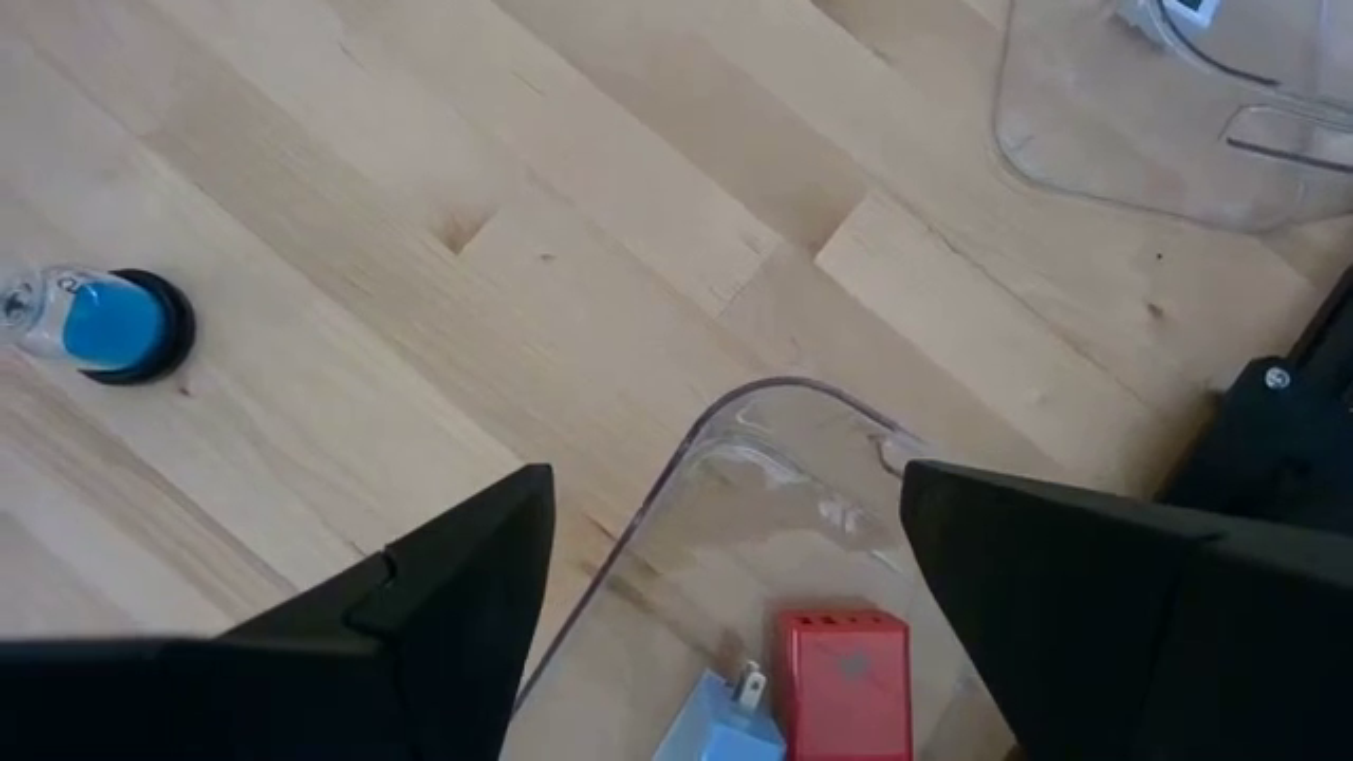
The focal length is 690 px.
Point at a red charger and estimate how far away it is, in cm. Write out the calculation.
Pixel: (842, 647)
Edges: (774, 688), (907, 684)
Span in the image = sqrt((907 - 774)**2 + (688 - 684)**2) = 133 px
Real span ~ 4.9 cm
Depth = focal length * real span / span in the image = 690 * 4.9 / 133 = 25.4 cm
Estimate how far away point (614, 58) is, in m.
0.299
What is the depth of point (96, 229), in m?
0.278
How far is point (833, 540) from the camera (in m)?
0.284
